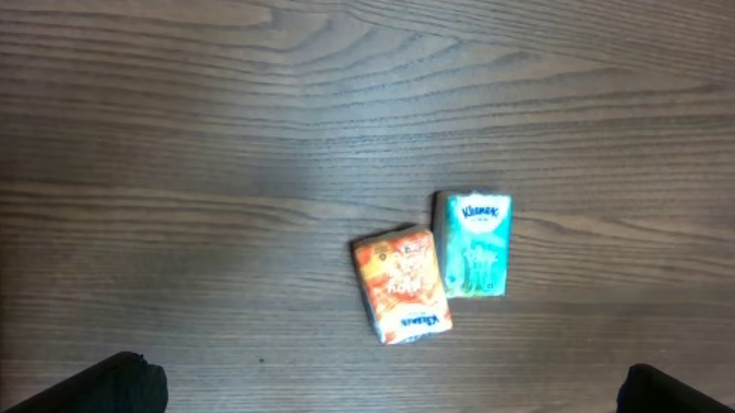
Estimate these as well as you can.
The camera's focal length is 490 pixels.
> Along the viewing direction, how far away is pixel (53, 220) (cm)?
31
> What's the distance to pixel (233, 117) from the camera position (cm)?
32
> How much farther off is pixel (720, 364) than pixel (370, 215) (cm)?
9
